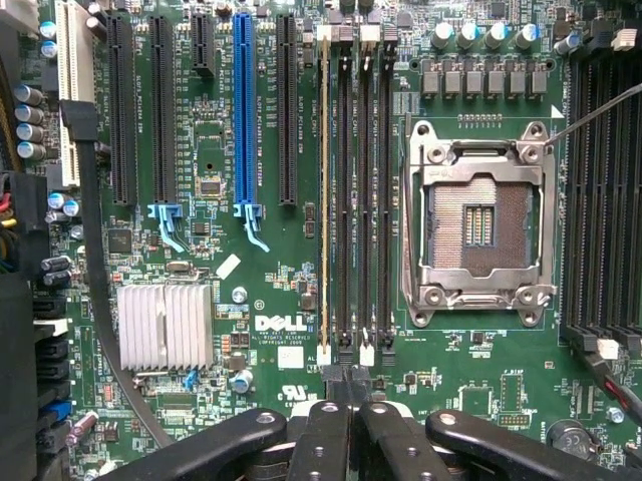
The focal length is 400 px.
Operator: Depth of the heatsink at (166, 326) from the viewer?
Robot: The distance between the lens and the heatsink at (166, 326) is 19.6 cm.
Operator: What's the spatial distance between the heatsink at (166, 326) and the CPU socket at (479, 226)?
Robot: The real-world distance between the heatsink at (166, 326) and the CPU socket at (479, 226) is approximately 16.4 cm.
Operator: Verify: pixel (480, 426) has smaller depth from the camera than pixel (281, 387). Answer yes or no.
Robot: Yes
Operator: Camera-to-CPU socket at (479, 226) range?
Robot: By my estimate, the CPU socket at (479, 226) is 19.7 cm from the camera.
